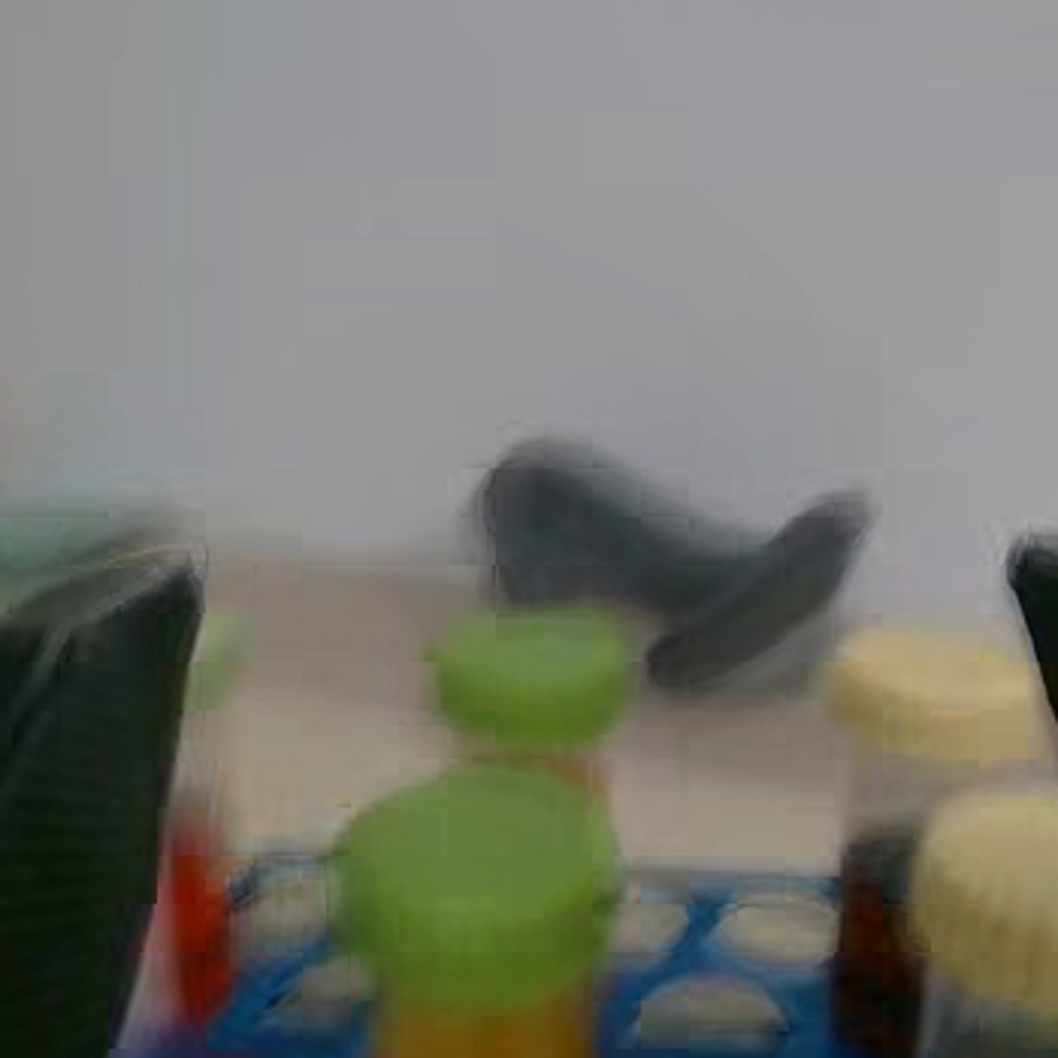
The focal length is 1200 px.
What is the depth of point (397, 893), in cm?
14.0
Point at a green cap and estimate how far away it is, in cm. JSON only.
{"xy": [479, 872], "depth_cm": 14.1}
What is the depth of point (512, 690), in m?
0.200
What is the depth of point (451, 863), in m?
0.143
